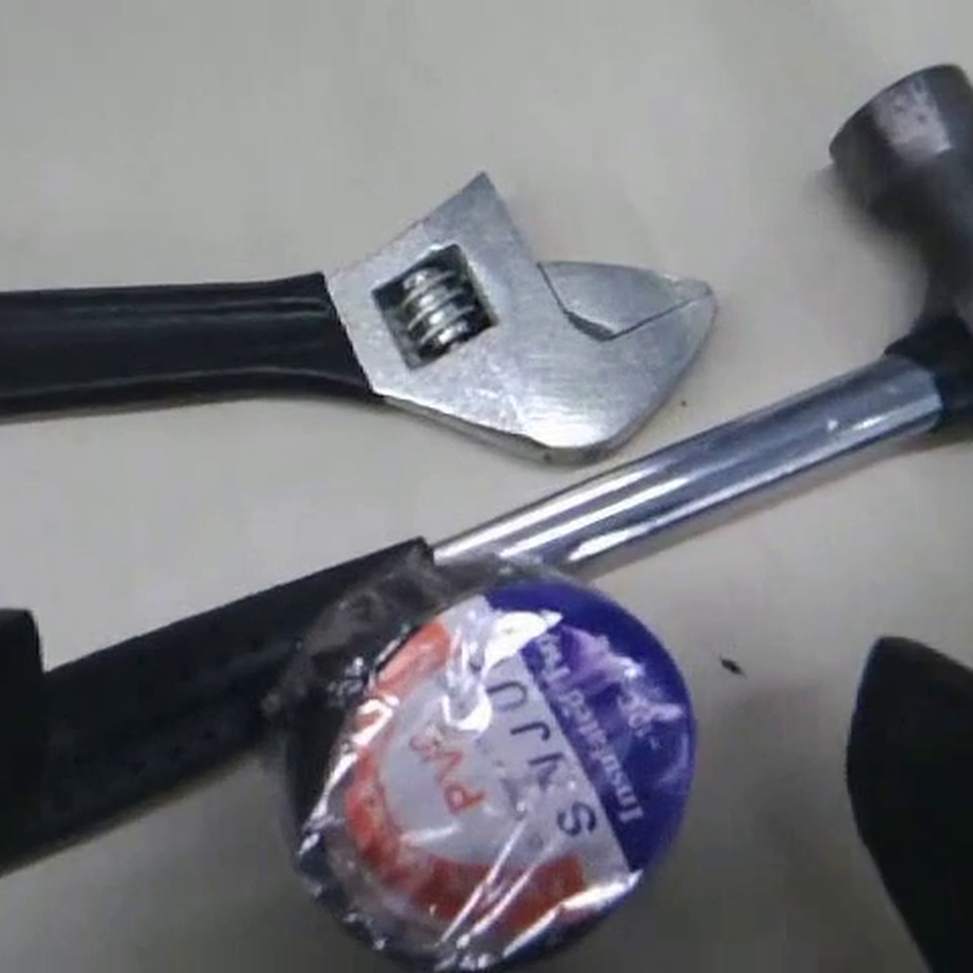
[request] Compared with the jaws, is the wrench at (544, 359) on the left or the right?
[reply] right
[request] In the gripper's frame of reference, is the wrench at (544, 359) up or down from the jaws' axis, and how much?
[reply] Up by 2.9 centimeters.
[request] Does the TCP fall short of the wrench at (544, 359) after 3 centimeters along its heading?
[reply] Yes.
